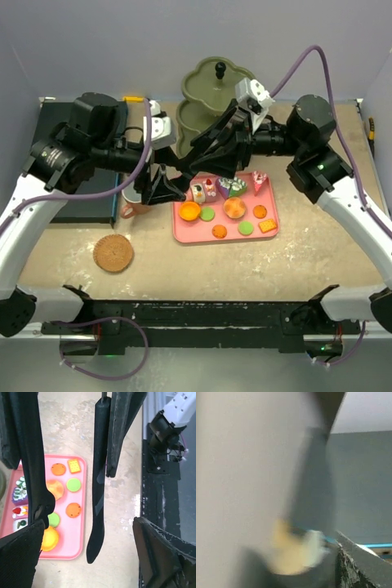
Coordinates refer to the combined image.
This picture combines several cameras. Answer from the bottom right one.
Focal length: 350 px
Input: Tell me how far into the scene the point at 372,513 sits, measured from the camera. Give it in centimeters. Format: JSON
Output: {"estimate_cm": 62.9}
Input: Is it the point at 344,412 or the point at 337,497 that's farther from the camera? Format: JSON
Output: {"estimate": "point at 344,412"}
Input: Could you tell me how far apart the point at 339,440 and the point at 372,513 really are in centimeters? Format: JSON
Output: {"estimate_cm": 19.8}
Input: which of the point at 339,440 and the point at 377,544 does the camera see from farther away
Format: JSON
Output: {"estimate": "point at 339,440"}
Input: Camera-to-point at 356,452 range in centimeters? Format: JSON
Output: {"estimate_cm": 73.4}
Input: Camera distance of the point at 372,450 in centimeters? Format: JSON
Output: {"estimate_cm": 73.9}
Input: What distance separates the point at 344,412 from the point at 337,497 in centimeters? Format: JSON
Output: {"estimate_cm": 24.5}
